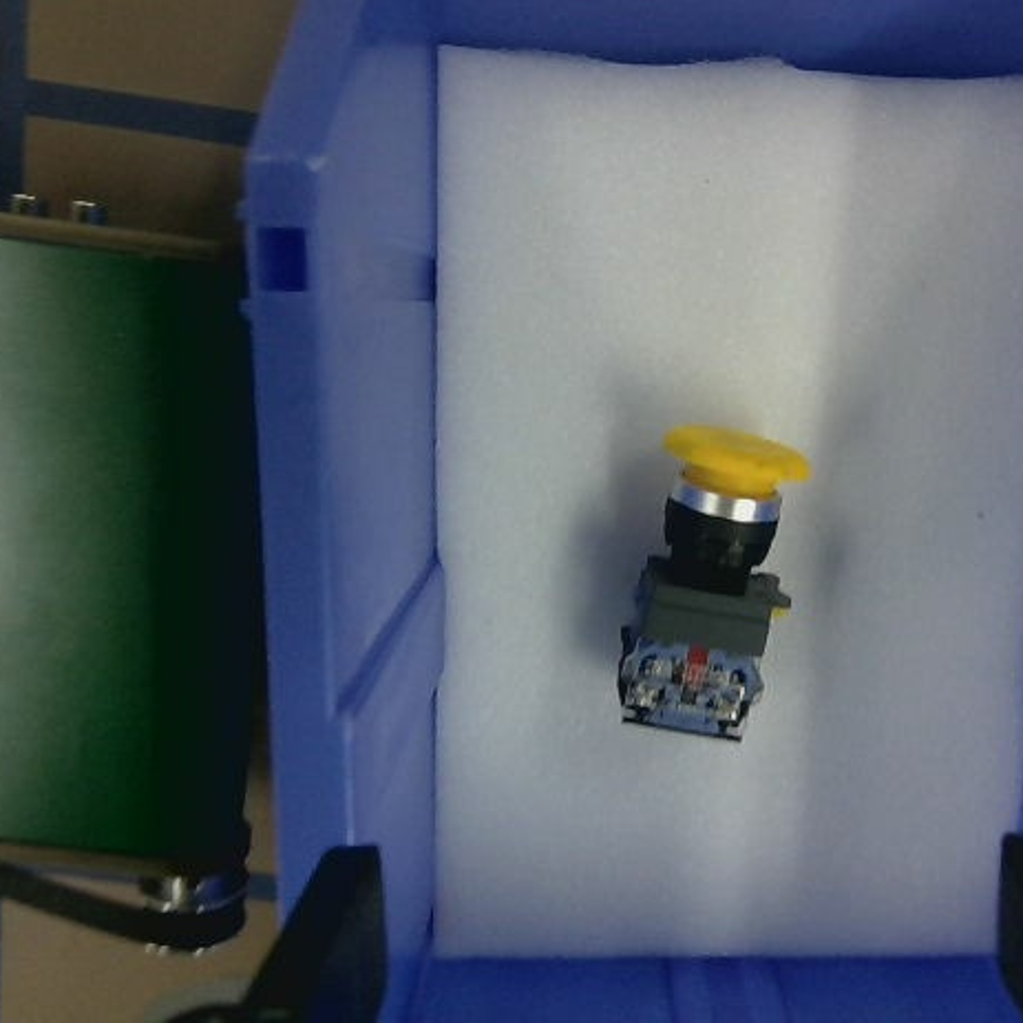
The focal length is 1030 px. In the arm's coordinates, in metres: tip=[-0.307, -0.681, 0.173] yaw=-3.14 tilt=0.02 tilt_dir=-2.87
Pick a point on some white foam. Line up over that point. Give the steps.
White foam: pixel (820, 261)
Where the gripper would land: (646, 672)
Gap right in the picture ~ 0.050 m
Gap up in the picture ~ 0.107 m
Picture right, in the arm's axes = (cos(yaw), sin(yaw)) = (cos(-3.14), sin(-3.14)) = (-1.000, -0.002)
Picture up, in the arm's axes = (-sin(yaw), cos(yaw)) = (0.002, -1.000)
Move = gap right * picture right + gap up * picture up = 0.050 * (-1.000, -0.002) + 0.107 * (0.002, -1.000) = (-0.050, -0.107) m
Target = tip + move = (-0.307, -0.681) + (-0.050, -0.107) = (-0.357, -0.788) m
Distance to move = sqrt((-0.050)**2 + (-0.107)**2) = 0.118 m
Lined up before moving (within 0.02 m)? 0.118 >= 0.02, so no
